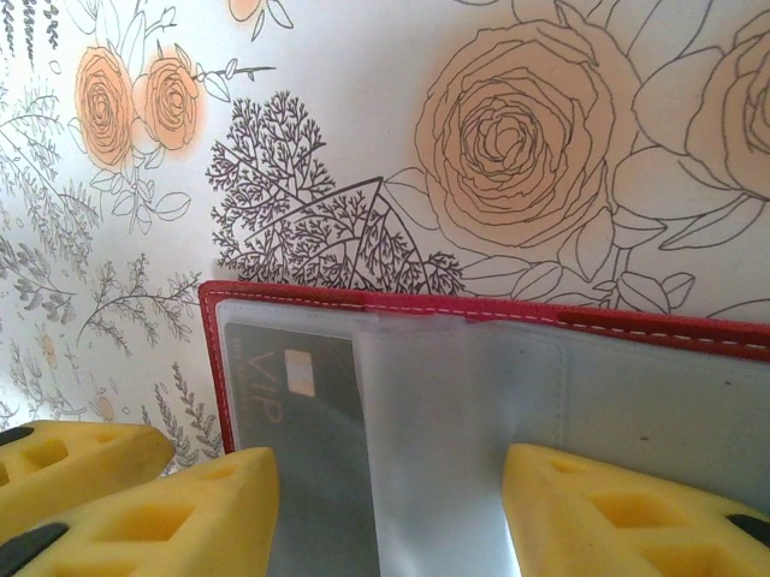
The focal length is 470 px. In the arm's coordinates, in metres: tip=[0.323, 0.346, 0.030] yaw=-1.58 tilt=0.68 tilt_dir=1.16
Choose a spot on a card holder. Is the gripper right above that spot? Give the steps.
Card holder: pixel (362, 313)
Going straight down, the gripper lands at: (405, 458)
Gap right in the image ≈ -0.016 m
Gap up in the image ≈ 0.027 m
Image right, in the arm's axes = (cos(yaw), sin(yaw)) = (cos(-1.58), sin(-1.58)) = (-0.009, -1.000)
Image up, in the arm's axes = (-sin(yaw), cos(yaw)) = (1.000, -0.009)
Move = gap right × image right + gap up × image up = -0.016 × (-0.009, -1.000) + 0.027 × (1.000, -0.009) = (0.027, 0.016) m
Target = tip + move = (0.323, 0.346) + (0.027, 0.016) = (0.350, 0.362) m
Distance to move = √(0.027² + 0.016²) = 0.031 m
Lined up (within 0.02 m)? 0.031 ≥ 0.02, so no
